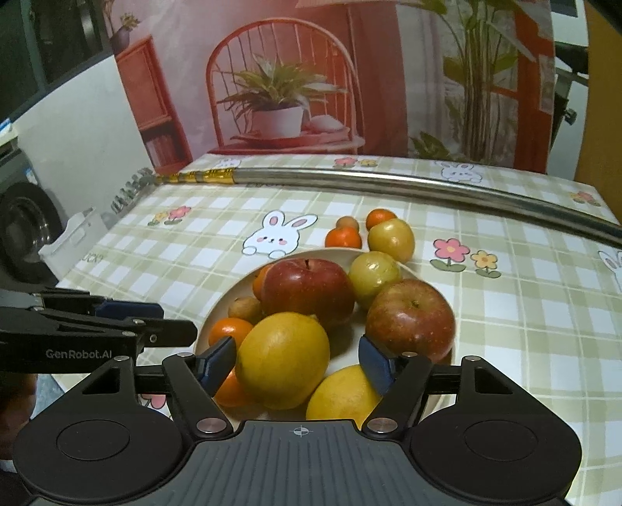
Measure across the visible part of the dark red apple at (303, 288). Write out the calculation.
Actual span ~ 7.1 cm
Edge pixels: (261, 279), (355, 301)
Span in pixels = sqrt((355 - 261)**2 + (301 - 279)**2) = 97 px
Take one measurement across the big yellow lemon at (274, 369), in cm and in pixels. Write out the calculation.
Actual span ~ 5.4 cm
Edge pixels: (252, 398), (314, 319)
Span in pixels = sqrt((314 - 252)**2 + (398 - 319)**2) = 100 px
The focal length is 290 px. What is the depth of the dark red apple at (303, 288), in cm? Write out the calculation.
Distance = focal length * actual span / span in pixels = 290 * 7.1 / 97 = 21.2 cm
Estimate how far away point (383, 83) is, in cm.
54.7
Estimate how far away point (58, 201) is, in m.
1.147
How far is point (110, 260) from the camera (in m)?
0.396
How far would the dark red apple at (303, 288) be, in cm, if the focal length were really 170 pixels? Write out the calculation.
Distance = focal length * actual span / span in pixels = 170 * 7.1 / 97 = 12.4 cm
